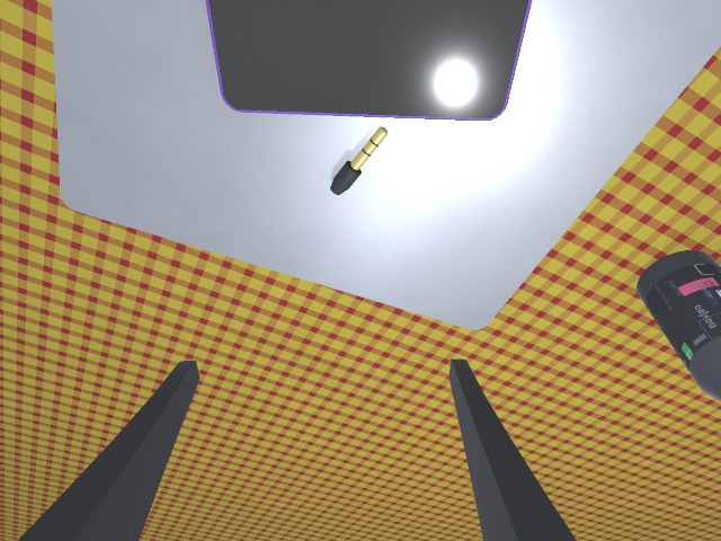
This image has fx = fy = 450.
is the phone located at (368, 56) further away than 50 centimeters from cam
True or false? false
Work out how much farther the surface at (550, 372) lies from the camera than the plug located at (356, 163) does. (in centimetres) 13.7 centimeters
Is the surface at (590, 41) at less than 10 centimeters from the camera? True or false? false
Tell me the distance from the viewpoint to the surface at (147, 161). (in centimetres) 28.0 centimeters
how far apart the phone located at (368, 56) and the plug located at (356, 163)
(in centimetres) 6.0 centimeters
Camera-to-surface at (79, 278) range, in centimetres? 34.5 centimeters
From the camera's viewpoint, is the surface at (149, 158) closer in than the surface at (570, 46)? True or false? false
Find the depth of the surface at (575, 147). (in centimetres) 26.8 centimeters
